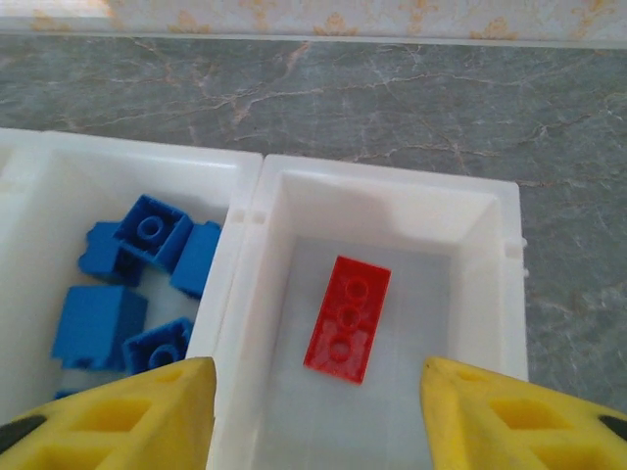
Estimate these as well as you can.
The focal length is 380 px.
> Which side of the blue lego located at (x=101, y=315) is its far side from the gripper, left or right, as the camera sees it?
left
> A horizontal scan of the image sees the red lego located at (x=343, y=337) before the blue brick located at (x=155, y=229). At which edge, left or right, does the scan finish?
left
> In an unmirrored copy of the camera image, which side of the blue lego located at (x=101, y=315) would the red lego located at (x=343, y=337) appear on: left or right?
right
